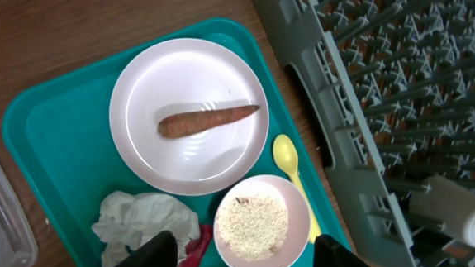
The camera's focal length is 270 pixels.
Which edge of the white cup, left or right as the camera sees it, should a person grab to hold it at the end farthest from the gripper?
right
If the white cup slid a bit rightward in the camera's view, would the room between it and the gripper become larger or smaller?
larger
